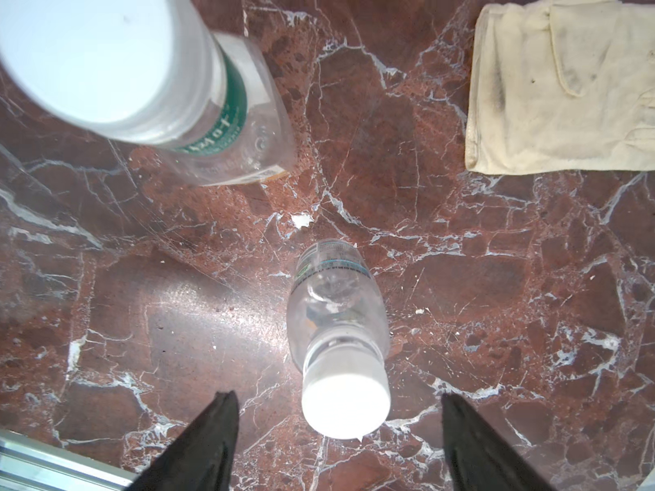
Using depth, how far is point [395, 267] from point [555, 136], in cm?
~19.4 cm
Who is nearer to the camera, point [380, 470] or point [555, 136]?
Point [555, 136]
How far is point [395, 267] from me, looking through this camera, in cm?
~28.7 cm
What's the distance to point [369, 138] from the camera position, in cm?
~26.1 cm
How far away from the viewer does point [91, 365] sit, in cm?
~29.9 cm
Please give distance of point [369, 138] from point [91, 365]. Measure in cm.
~36.0 cm
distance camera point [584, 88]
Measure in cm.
~24.9 cm
